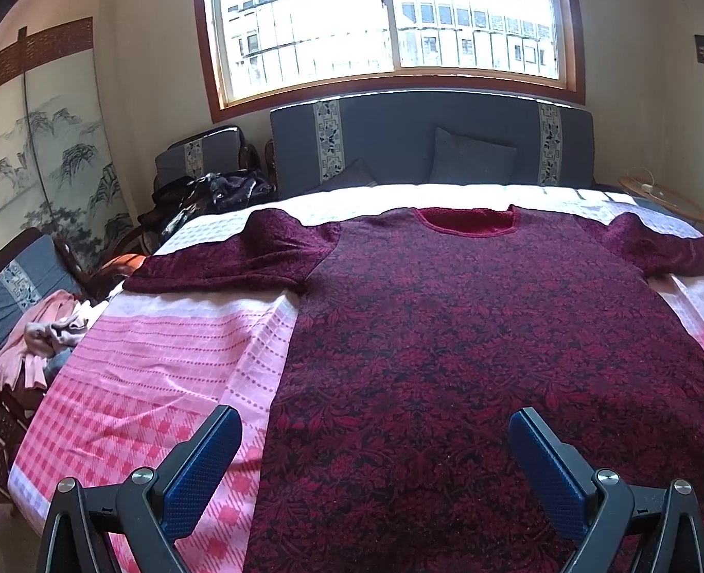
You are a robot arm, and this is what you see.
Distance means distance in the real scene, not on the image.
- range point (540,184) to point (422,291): 129.6cm
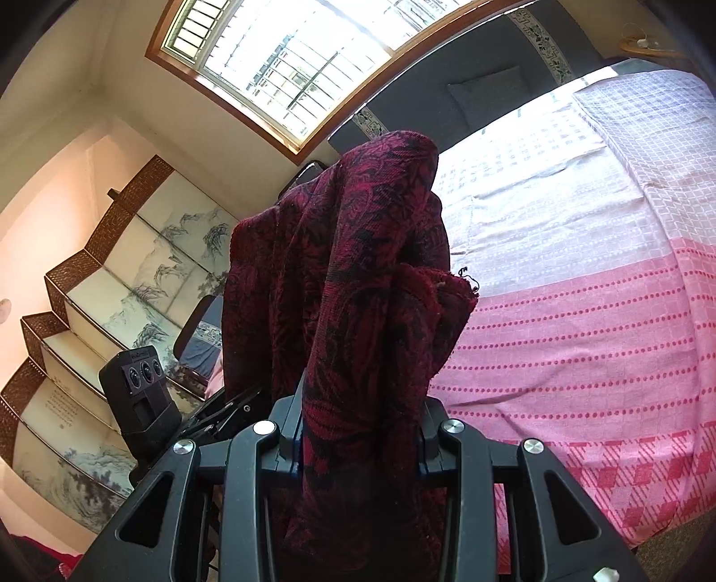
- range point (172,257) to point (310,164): 123.4cm
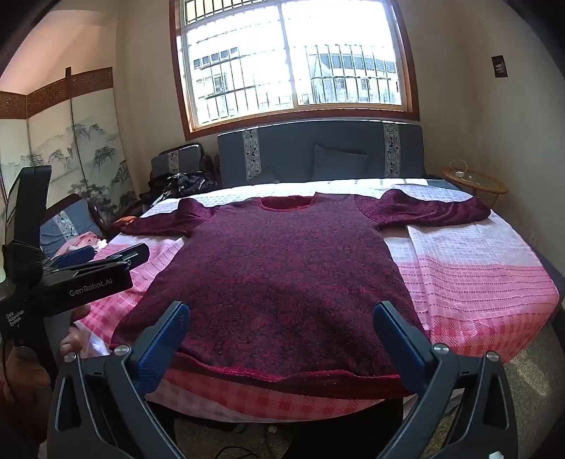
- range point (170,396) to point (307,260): 29.8cm
